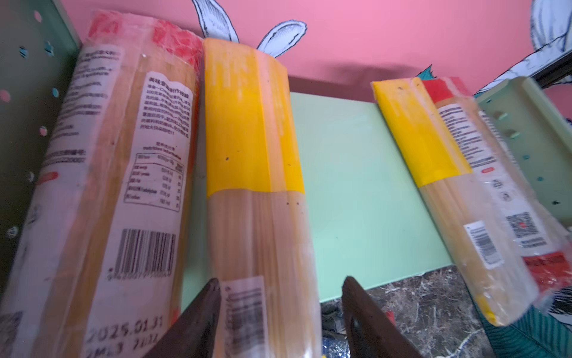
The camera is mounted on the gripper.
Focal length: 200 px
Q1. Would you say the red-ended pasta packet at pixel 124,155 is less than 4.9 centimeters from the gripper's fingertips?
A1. No

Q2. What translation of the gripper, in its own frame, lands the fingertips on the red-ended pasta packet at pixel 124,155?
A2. 8.5 centimeters left, 4.6 centimeters up, 4.3 centimeters forward

